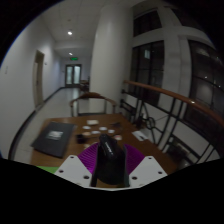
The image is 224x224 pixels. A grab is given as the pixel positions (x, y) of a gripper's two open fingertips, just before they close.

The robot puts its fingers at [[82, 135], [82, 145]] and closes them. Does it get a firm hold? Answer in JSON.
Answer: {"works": true}

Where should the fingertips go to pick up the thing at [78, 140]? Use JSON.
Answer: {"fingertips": [[73, 141], [89, 138]]}

